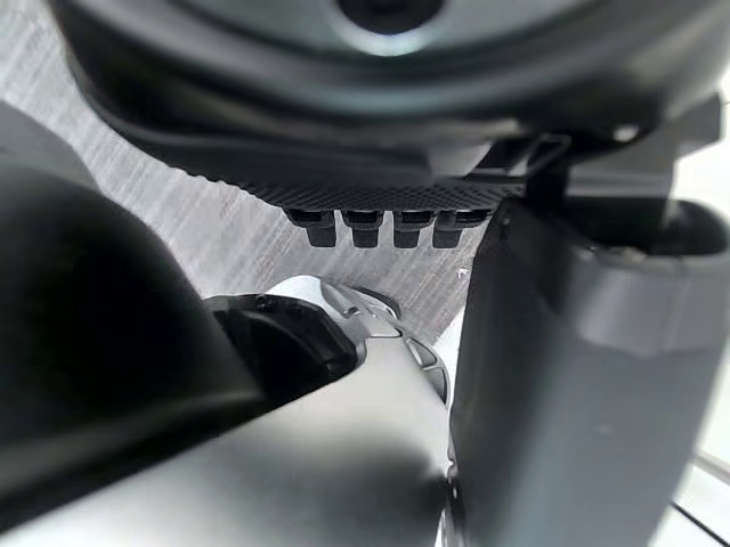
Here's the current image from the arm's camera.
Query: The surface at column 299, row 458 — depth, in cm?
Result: Its depth is about 6.9 centimeters.
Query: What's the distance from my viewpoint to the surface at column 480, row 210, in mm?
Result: Approximately 102 millimeters.
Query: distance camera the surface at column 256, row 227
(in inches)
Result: 25.3 inches, roughly.
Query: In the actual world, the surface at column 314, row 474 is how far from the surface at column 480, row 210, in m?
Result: Roughly 0.082 meters in a straight line.
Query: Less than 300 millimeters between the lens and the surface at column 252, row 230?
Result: nope
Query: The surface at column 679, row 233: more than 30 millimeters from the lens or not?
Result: yep
